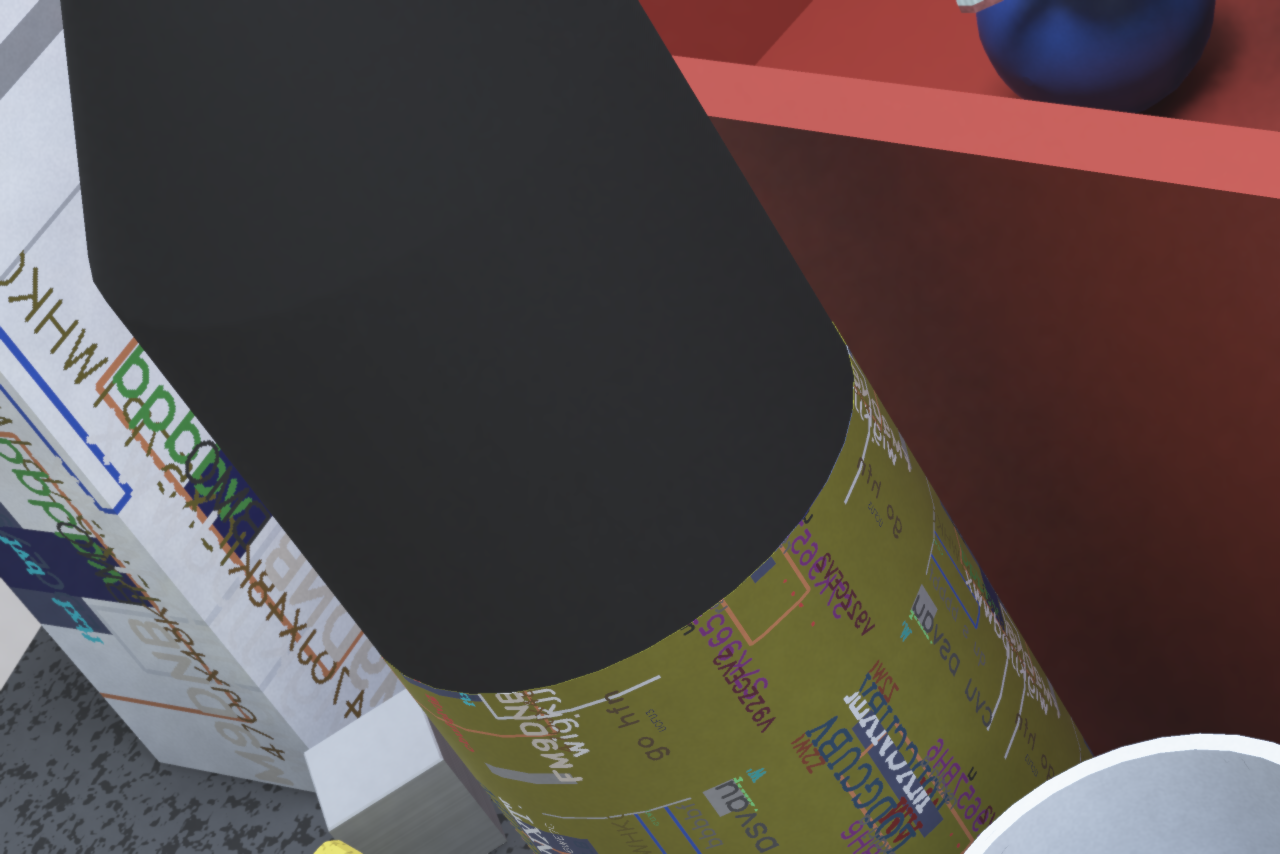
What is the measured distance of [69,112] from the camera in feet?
2.19

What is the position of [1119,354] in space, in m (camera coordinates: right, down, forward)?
(0.076, -0.011, 0.509)

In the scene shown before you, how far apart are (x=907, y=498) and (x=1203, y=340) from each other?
51 millimetres

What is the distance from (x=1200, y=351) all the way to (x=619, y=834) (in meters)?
0.12

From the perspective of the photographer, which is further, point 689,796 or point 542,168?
point 689,796

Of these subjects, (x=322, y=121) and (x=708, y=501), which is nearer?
(x=322, y=121)

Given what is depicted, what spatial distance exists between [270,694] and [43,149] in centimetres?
13.5

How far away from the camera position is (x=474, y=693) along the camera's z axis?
48.1 cm

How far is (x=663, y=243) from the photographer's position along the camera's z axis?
0.45 metres

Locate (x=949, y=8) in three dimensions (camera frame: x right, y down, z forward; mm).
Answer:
(82, -111, 851)

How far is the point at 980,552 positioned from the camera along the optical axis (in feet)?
1.96

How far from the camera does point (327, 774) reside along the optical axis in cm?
69.8

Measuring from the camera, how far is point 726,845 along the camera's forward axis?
0.49 meters

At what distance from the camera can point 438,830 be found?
2.270ft

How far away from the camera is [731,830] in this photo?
0.49m

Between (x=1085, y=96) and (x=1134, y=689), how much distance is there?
0.20m

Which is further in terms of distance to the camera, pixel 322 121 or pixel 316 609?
pixel 316 609
